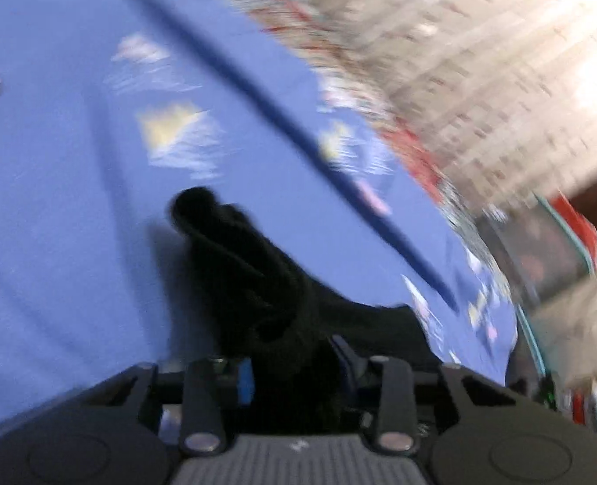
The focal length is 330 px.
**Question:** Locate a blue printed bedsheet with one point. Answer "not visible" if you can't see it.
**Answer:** (49, 229)

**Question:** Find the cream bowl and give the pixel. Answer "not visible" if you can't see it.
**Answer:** not visible

